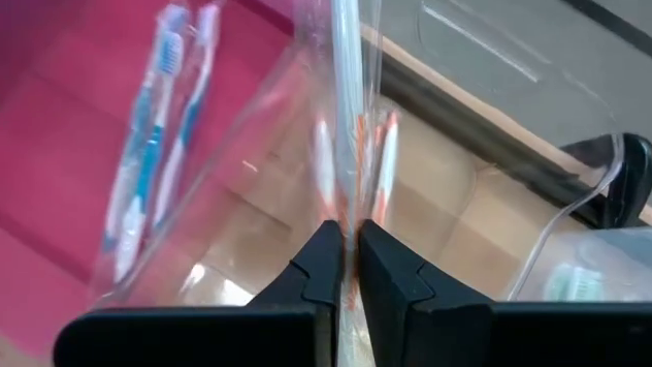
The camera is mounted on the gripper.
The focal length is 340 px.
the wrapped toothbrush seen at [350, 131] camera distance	129 mm
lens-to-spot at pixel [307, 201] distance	249 mm
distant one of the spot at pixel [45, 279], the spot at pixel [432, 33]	The spot at pixel [432, 33]
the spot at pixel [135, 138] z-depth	232 mm
